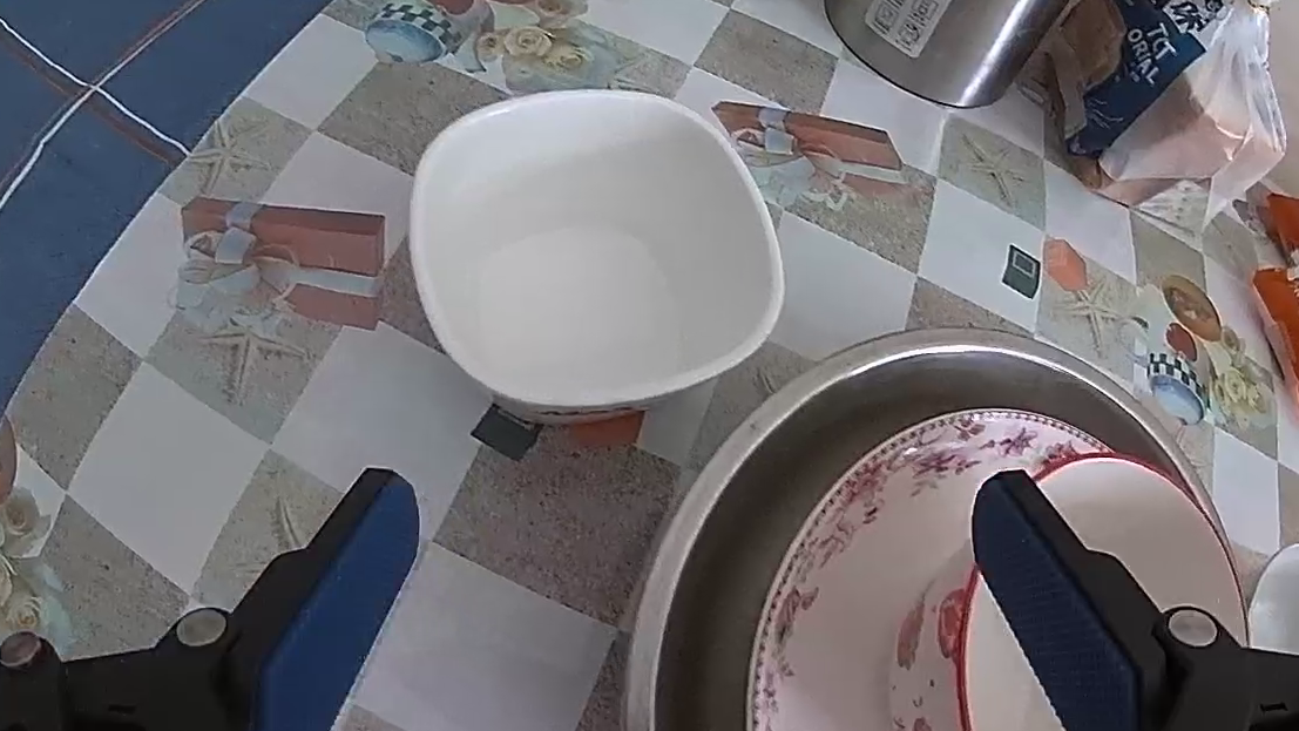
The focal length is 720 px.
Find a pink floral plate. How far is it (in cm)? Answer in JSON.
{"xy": [812, 644], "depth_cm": 18.3}
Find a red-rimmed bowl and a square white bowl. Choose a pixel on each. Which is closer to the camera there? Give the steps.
Red-rimmed bowl: at (1152, 518), depth ≈ 17.0 cm
Square white bowl: at (595, 254), depth ≈ 27.4 cm
Comparison: 17.0 < 27.4
Closer to the camera: red-rimmed bowl
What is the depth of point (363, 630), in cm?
8.5
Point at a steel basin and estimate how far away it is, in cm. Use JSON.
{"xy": [694, 586], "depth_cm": 16.9}
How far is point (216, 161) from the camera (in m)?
0.257
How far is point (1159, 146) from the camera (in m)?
0.311
